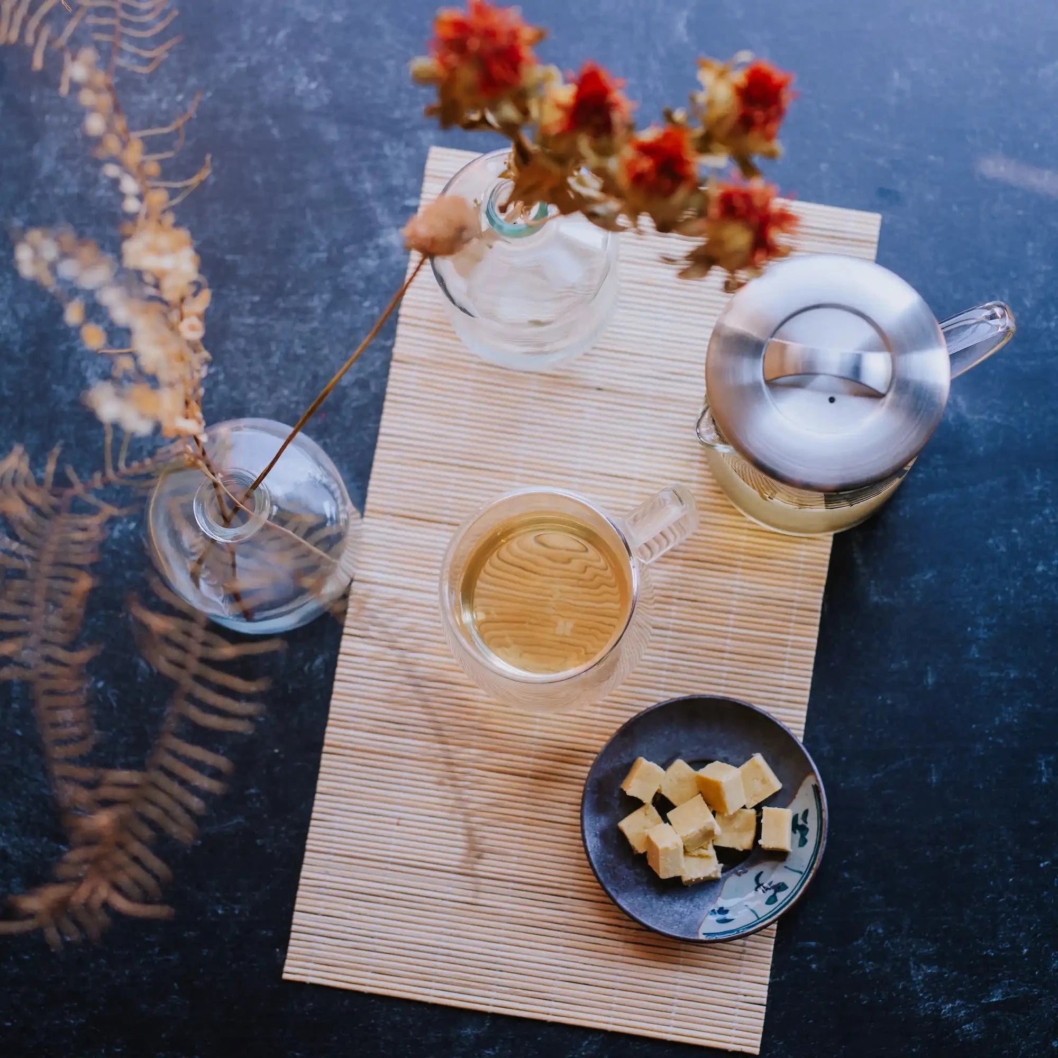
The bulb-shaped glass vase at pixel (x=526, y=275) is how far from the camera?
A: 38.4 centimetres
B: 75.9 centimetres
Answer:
B: 75.9 centimetres
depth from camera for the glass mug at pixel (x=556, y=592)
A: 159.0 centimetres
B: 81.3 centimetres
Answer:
B: 81.3 centimetres
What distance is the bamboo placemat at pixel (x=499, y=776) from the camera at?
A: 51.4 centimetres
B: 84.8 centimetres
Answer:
B: 84.8 centimetres
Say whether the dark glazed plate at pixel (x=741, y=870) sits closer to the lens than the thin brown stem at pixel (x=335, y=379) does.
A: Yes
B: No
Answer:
B: No
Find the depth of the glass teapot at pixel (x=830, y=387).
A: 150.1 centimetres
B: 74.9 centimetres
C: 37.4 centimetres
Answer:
B: 74.9 centimetres
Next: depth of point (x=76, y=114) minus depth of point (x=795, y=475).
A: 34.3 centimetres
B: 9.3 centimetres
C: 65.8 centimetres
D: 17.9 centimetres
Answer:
D: 17.9 centimetres
